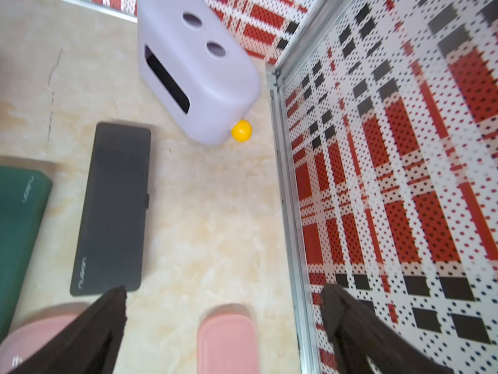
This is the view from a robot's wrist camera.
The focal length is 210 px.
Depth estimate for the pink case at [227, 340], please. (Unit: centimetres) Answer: About 26.3 centimetres.
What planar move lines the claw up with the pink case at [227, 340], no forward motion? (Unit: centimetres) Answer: Right by 0.5 centimetres / down by 19.3 centimetres.
